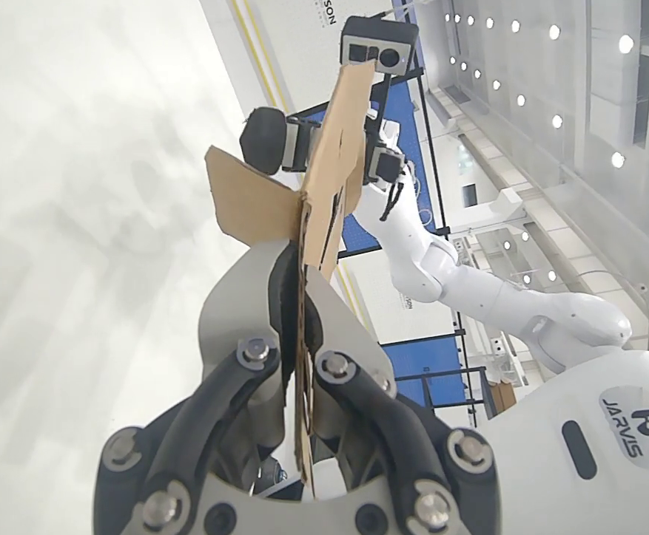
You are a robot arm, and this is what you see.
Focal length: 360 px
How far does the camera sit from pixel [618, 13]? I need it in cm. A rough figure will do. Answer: Approx. 361 cm
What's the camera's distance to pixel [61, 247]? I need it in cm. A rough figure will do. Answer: Approx. 26 cm
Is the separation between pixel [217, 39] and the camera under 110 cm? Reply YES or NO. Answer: NO
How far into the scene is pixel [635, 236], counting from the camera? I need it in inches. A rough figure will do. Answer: Approx. 167 in
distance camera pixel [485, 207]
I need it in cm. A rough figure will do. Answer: Approx. 617 cm
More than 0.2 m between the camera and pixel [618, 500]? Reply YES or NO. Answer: YES
